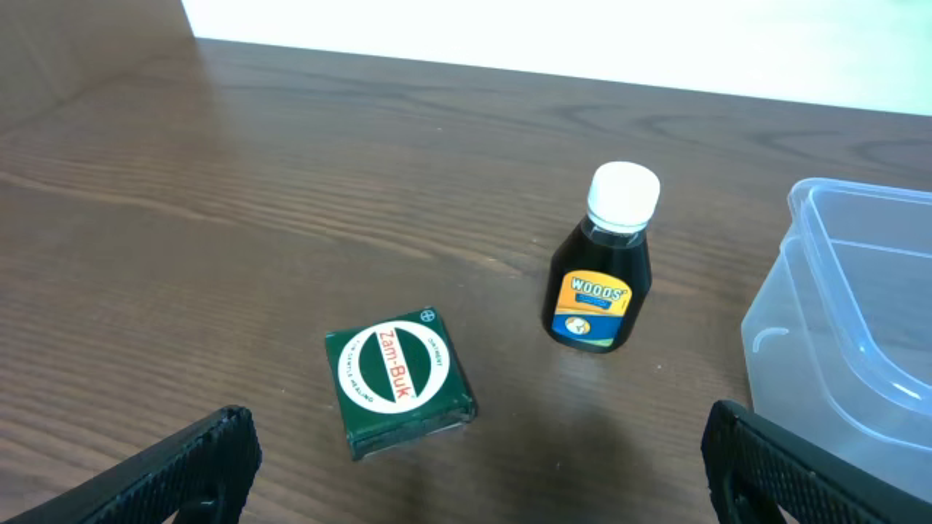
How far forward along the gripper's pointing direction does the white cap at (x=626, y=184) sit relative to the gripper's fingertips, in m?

0.138

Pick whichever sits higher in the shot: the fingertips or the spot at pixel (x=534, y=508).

The fingertips.

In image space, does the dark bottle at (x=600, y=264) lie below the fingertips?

No.

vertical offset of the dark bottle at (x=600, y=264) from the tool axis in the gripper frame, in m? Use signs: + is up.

-0.032

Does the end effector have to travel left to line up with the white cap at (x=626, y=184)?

No.

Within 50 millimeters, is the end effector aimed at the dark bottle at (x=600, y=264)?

No.

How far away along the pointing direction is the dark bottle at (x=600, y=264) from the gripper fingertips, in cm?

14.1

